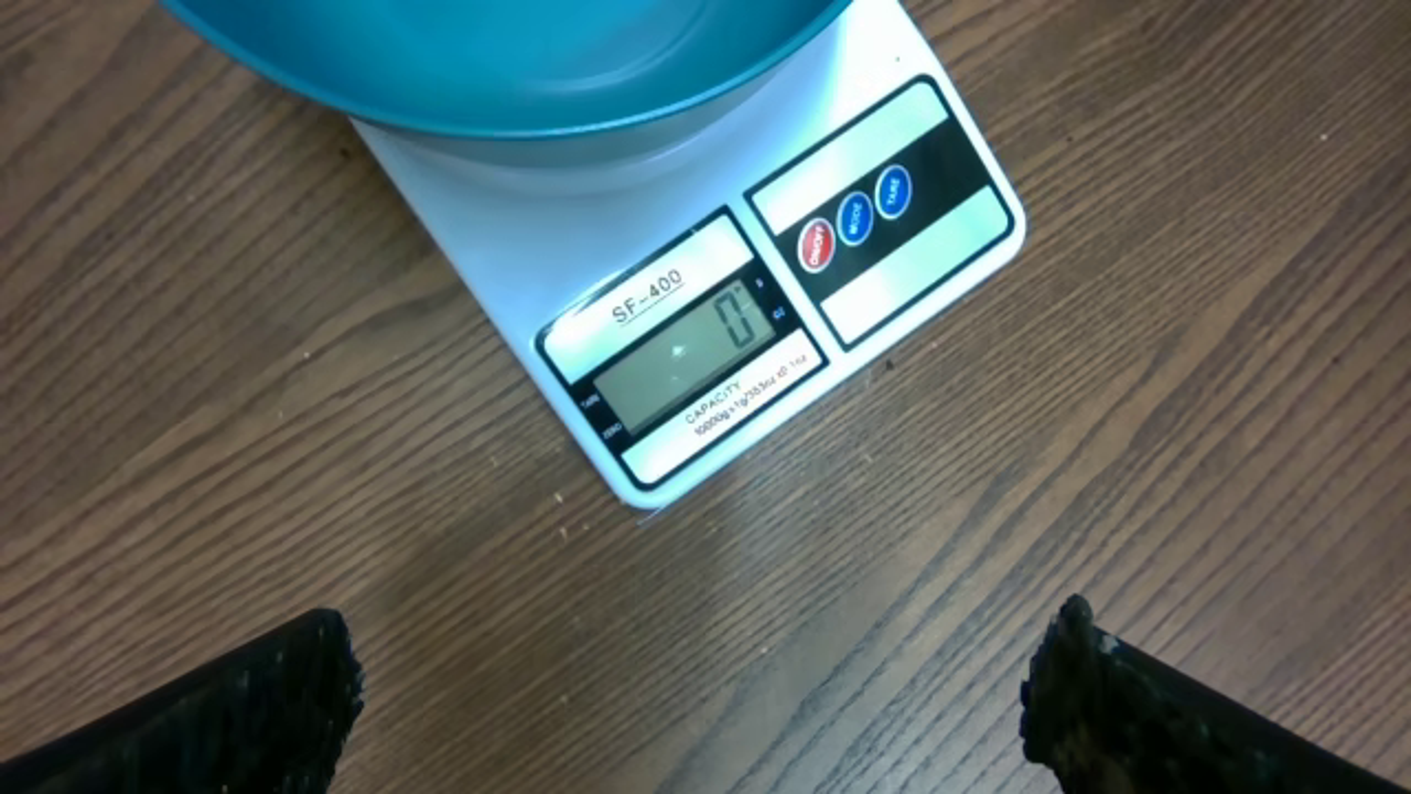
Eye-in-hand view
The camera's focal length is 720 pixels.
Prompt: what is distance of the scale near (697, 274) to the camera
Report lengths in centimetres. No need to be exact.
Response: Roughly 21 centimetres

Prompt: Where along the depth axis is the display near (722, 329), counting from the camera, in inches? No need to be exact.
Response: Roughly 8 inches

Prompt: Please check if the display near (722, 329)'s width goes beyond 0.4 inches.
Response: Yep

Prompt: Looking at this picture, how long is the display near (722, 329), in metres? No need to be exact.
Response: Roughly 0.05 metres

